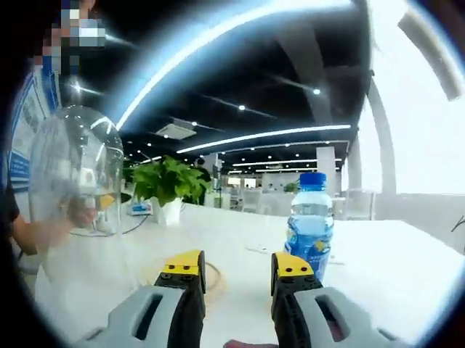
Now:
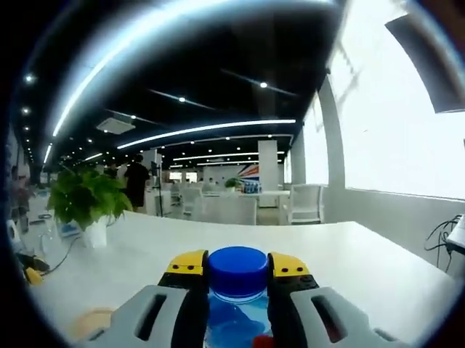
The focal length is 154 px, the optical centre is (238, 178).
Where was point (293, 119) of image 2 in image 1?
[348, 124]
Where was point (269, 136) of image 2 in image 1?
[327, 143]
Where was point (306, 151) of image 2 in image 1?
[361, 156]
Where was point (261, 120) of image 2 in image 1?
[317, 127]
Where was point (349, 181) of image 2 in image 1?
[400, 187]
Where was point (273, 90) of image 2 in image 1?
[327, 97]
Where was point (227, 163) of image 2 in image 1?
[286, 170]
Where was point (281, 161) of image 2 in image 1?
[339, 169]
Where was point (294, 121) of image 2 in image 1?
[349, 126]
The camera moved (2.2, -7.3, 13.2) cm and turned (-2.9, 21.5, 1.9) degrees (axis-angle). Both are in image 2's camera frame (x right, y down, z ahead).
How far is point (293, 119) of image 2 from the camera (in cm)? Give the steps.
In image 1: (348, 124)
Lens distortion: too large to triangulate
Estimated depth ~ 380.5 cm
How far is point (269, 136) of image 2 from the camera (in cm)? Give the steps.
In image 1: (327, 143)
Lens distortion: too large to triangulate
Estimated depth ~ 490.1 cm
